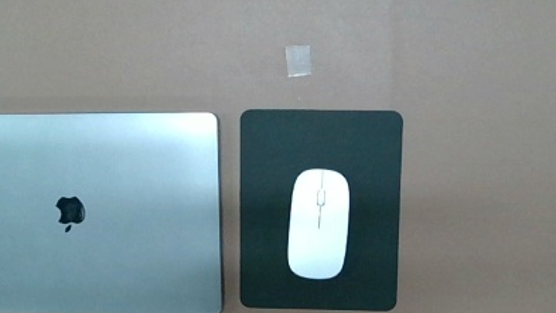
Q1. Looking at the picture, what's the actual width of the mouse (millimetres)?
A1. 57 mm

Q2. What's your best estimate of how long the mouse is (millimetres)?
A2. 114 mm

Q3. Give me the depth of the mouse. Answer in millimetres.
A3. 556 mm

